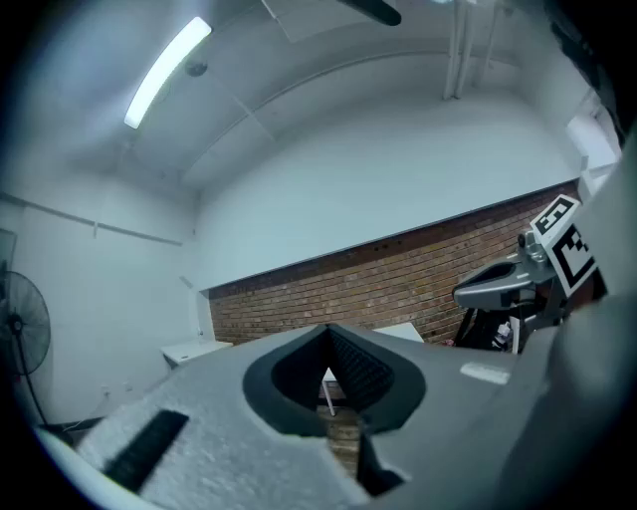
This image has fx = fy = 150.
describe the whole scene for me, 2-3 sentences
A wide fisheye view of a room with white upper walls, a strip of exposed brick and a bright ceiling light. A grey gripper with dark ribbed pads fills the foreground, and a second gripper-like device with black-and-white square markers is on the right. A pedestal fan stands at the left edge.

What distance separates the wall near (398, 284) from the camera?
107.2 cm

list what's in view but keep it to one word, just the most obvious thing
Gripper

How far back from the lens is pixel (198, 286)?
174.4 cm

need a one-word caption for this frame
Workshop

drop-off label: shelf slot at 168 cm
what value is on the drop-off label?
The drop-off label says 168 cm.

